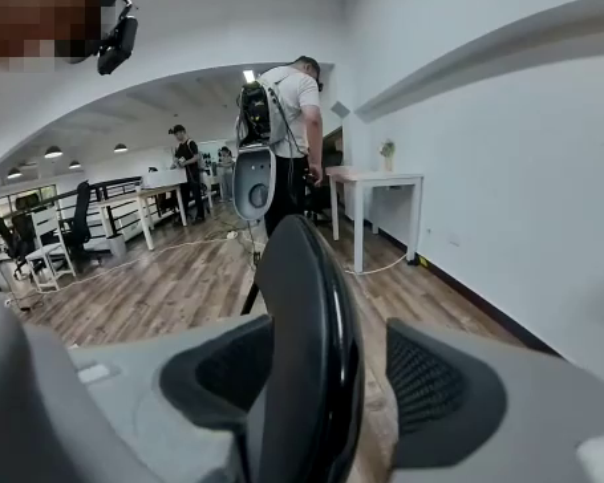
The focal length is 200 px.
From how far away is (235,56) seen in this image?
1835mm

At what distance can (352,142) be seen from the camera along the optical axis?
2.252 m

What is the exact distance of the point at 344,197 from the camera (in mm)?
3067

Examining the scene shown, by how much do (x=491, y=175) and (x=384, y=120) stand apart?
4.380ft

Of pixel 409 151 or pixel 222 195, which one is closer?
pixel 409 151

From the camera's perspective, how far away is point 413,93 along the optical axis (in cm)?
119.6

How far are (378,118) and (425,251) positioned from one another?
1.474 m

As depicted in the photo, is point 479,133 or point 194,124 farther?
point 194,124

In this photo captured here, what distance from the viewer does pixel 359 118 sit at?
2.137m

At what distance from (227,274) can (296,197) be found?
100.3 cm

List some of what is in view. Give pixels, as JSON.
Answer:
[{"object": "backrest", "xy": [308, 345]}]

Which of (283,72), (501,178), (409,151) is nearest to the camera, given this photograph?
(501,178)

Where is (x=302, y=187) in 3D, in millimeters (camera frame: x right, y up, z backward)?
(-4, 371, -1354)

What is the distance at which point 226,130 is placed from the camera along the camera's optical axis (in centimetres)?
508.9

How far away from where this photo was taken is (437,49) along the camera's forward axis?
698 millimetres

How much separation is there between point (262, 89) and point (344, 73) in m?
1.723

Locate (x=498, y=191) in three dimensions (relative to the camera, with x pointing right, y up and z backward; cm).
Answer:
(102.5, 24.0, -73.9)

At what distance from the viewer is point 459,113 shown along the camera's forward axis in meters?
0.844
